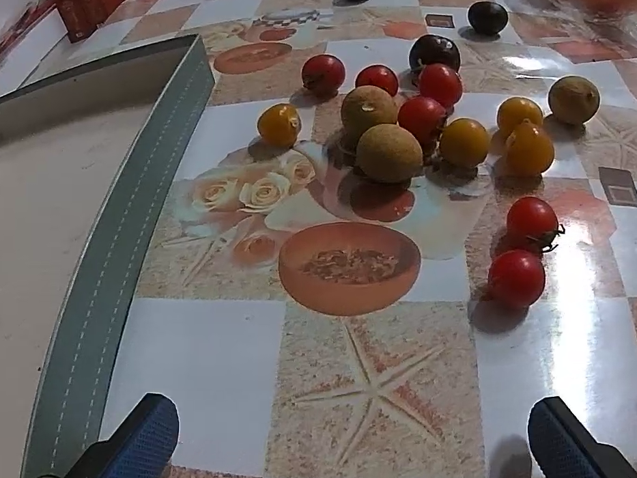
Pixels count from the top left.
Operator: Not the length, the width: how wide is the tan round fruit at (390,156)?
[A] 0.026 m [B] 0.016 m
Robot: [A] 0.026 m
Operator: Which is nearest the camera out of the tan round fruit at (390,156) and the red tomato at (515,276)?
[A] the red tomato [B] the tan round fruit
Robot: [A] the red tomato
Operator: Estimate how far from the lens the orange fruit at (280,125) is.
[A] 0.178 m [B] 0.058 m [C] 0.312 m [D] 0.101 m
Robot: [A] 0.178 m
